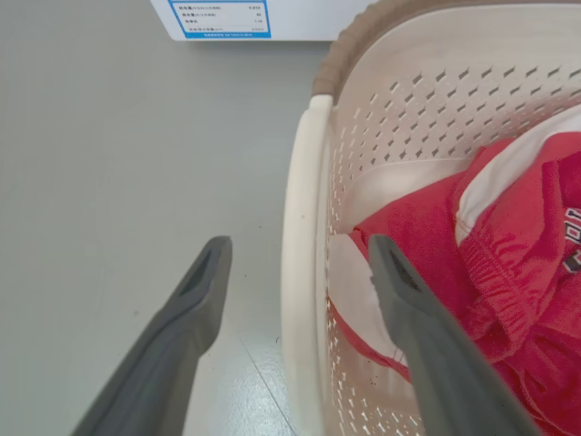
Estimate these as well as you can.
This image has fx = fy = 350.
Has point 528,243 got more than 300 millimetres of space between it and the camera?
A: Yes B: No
B
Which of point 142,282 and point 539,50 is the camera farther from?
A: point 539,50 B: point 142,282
B
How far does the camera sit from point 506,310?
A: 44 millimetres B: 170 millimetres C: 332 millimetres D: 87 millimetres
B
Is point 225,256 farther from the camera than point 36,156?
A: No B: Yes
A
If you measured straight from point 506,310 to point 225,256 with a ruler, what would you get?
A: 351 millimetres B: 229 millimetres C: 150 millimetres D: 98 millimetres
C
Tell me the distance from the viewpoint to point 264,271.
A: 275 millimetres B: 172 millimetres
A
